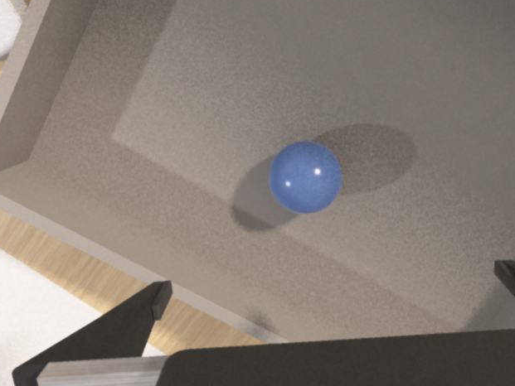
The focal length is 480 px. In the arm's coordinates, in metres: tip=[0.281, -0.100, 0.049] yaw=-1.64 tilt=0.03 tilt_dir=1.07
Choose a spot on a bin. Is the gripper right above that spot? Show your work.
Bin: at (360, 74)
Where the gripper would land: (320, 191)
Offset right in the image ≈ 0.026 m
Offset up in the image ≈ 0.054 m
Image right, in the arm's axes = (cos(yaw), sin(yaw)) = (cos(-1.64), sin(-1.64)) = (-0.069, -0.998)
Image up, in the arm's axes = (-sin(yaw), cos(yaw)) = (0.998, -0.069)
Move = offset right × image right + offset up × image up = 0.026 × (-0.069, -0.998) + 0.054 × (0.998, -0.069) = (0.052, -0.030) m
New position = tip + move = (0.281, -0.100) + (0.052, -0.030) = (0.333, -0.130) m
Length of the move = √(0.052² + (-0.030)²) = 0.060 m
Lined up (within 0.02 m)? 0.060 ≥ 0.02, so no
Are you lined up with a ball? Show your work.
Ball: at (305, 177)
Where the gripper would land: (320, 191)
Offset right in the image ≈ -0.008 m
Offset up in the image ≈ 0.007 m
Image right, in the arm's axes = (cos(yaw), sin(yaw)) = (cos(-1.64), sin(-1.64)) = (-0.069, -0.998)
Image up, in the arm's axes = (-sin(yaw), cos(yaw)) = (0.998, -0.069)
Move = offset right × image right + offset up × image up = -0.008 × (-0.069, -0.998) + 0.007 × (0.998, -0.069) = (0.008, 0.008) m
New position = tip + move = (0.281, -0.100) + (0.008, 0.008) = (0.289, -0.092) m
Length of the move = √(0.008² + 0.008²) = 0.011 m
Lined up (within 0.02 m)? 0.011 < 0.02, so yes
